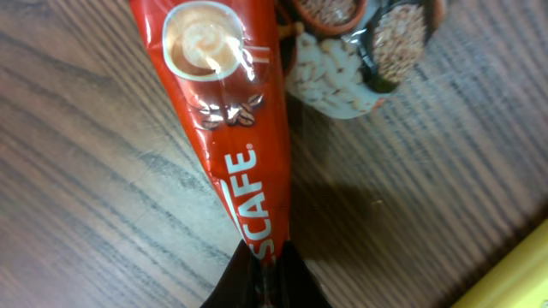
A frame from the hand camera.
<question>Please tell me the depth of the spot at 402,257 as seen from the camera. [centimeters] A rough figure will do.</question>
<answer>Approximately 9 centimeters</answer>
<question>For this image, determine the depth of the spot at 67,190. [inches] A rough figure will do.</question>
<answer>Approximately 5 inches</answer>
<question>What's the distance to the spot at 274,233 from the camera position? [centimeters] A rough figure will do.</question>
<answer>Approximately 8 centimeters</answer>
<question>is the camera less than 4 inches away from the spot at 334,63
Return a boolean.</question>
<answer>True</answer>
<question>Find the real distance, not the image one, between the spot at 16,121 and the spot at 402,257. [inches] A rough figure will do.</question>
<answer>Approximately 6 inches</answer>
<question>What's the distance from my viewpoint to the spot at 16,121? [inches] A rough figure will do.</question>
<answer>Approximately 4 inches</answer>
